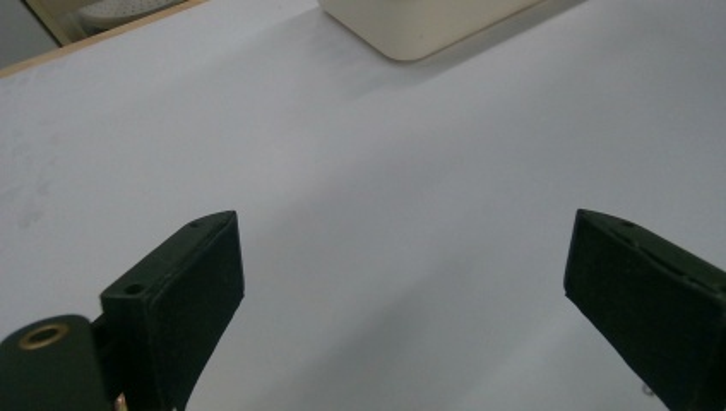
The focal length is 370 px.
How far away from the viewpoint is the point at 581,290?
90 millimetres

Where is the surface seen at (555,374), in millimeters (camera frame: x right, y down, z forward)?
(70, 61, 134)

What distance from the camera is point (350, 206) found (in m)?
0.189

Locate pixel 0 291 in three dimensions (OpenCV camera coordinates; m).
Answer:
(-0.175, 0.042, 0.179)

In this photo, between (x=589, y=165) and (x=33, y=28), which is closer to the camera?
(x=589, y=165)

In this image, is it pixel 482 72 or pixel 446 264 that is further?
pixel 482 72

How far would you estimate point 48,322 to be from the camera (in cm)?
6.2

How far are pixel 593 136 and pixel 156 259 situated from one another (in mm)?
215

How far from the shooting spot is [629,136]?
198 mm

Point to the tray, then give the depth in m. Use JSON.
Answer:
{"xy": [411, 29], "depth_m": 0.229}

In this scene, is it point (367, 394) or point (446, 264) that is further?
point (446, 264)

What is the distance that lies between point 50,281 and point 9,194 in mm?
82

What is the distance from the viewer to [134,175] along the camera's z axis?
21.8 cm

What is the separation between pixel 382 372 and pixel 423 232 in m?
0.065

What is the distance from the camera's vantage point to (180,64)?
0.942ft

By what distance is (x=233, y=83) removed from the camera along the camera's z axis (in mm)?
264

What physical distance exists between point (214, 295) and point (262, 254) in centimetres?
9.8

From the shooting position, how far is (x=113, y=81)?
0.282m
